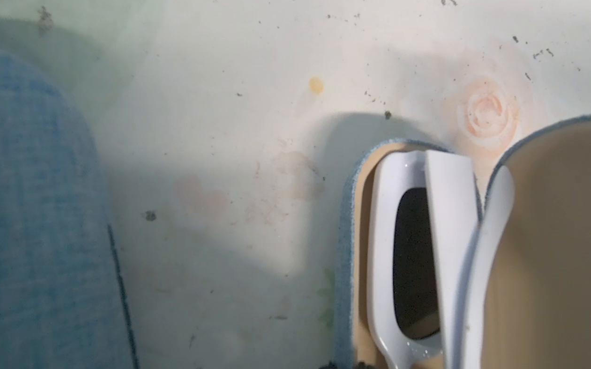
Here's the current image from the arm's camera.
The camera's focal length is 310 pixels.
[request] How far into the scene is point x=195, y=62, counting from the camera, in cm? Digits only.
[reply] 11.5
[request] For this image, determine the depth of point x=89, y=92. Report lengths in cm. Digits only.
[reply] 10.7
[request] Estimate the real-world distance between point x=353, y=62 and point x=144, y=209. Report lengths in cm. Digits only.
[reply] 9.1
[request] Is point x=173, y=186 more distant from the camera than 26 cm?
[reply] No.
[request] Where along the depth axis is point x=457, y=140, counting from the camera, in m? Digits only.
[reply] 0.135
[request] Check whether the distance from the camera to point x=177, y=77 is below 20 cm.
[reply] Yes.
